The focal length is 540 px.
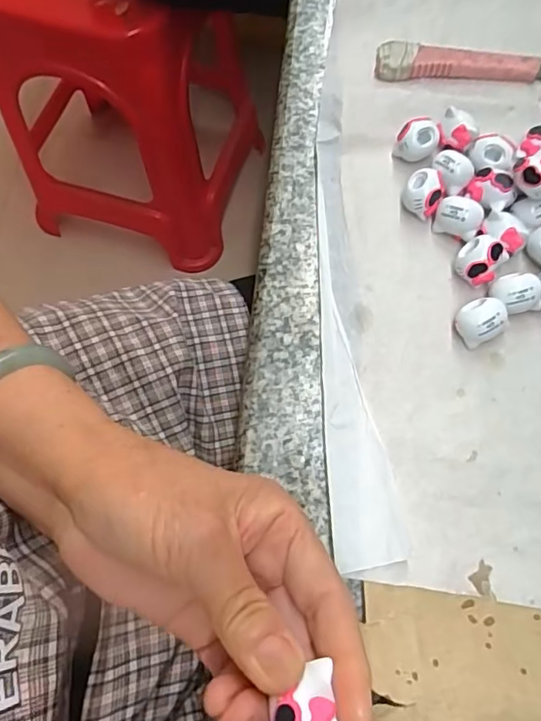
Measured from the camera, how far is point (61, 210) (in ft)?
3.58

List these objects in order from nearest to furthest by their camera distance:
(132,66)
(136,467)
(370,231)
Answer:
(136,467) < (370,231) < (132,66)

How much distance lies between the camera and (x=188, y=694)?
351 millimetres

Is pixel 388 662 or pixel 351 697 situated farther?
pixel 388 662

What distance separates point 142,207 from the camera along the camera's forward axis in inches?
39.94

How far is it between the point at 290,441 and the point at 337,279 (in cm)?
9.4

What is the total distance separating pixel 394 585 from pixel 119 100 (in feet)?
2.70

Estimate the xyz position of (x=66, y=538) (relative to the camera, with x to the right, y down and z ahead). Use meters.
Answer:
(-0.080, 0.070, 0.212)

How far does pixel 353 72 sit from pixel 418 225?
116 mm

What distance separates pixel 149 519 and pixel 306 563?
59mm

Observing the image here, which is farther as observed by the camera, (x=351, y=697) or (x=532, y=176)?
(x=532, y=176)

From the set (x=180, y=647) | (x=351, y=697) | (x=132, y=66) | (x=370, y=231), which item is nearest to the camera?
(x=351, y=697)

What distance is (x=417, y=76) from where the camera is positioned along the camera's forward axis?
14.01 inches

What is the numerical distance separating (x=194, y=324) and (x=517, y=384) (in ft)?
0.93

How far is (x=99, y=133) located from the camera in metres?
1.31

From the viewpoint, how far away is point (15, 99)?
2.880ft

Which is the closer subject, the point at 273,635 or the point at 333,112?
the point at 273,635

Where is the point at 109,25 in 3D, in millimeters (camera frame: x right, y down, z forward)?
(-218, -454, 734)

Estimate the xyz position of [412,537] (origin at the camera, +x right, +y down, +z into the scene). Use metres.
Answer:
(0.066, 0.082, 0.252)

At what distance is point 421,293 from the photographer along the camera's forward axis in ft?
1.00

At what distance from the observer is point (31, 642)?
0.653 ft

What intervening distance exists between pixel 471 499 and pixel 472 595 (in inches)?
1.69

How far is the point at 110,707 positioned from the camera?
30.6 centimetres
